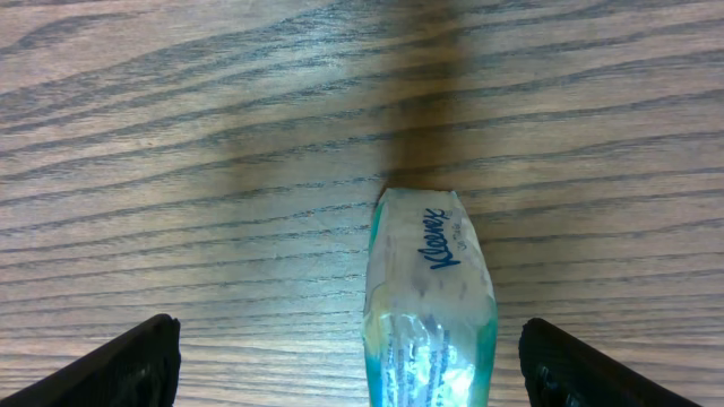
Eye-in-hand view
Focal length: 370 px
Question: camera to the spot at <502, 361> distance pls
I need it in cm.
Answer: 14.4 centimetres.

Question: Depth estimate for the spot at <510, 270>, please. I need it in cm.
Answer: 12.5 centimetres.

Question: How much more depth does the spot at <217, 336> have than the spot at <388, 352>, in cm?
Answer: 7.6 centimetres.

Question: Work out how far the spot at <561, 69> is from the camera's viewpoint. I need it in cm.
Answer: 9.6 centimetres.

